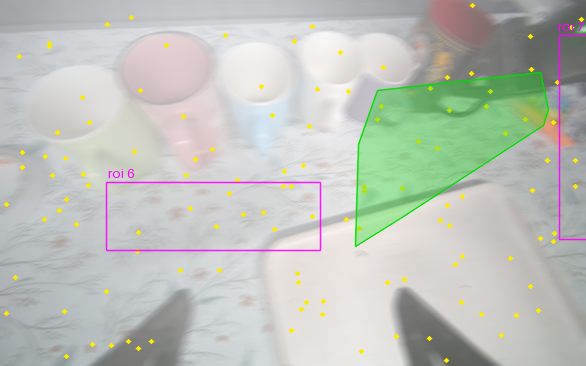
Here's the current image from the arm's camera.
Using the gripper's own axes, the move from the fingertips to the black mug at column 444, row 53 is 20cm to the right, 11cm up and 25cm forward.
